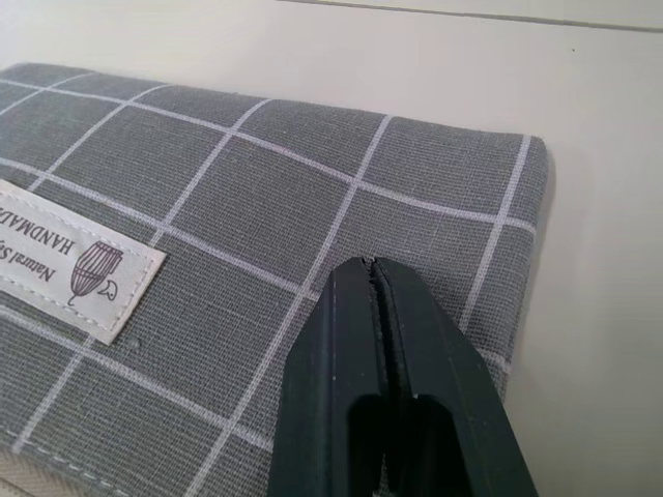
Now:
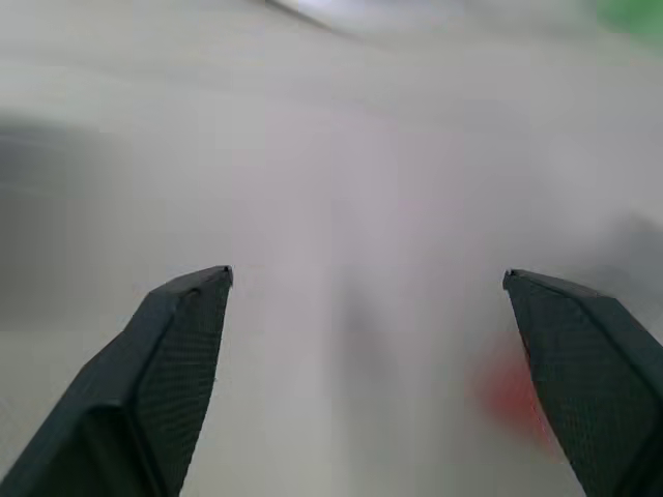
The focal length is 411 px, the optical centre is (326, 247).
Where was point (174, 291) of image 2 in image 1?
on the gripper
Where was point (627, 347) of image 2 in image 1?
on the gripper
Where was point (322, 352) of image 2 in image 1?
out of view
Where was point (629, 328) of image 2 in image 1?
on the gripper
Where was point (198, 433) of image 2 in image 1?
on the gripper
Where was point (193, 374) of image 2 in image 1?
on the gripper
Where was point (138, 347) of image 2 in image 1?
on the gripper
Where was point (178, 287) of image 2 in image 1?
on the gripper
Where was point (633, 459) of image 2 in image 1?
on the gripper
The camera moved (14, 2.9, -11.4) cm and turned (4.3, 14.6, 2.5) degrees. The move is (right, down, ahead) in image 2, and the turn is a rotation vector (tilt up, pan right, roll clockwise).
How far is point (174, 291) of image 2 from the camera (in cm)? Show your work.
Match in image 1: it moves with the camera, so can't triangulate
Depth by eye ≈ 7.4 cm
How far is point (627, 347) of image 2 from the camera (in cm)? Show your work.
Match in image 1: it moves with the camera, so can't triangulate
Depth by eye ≈ 6.2 cm
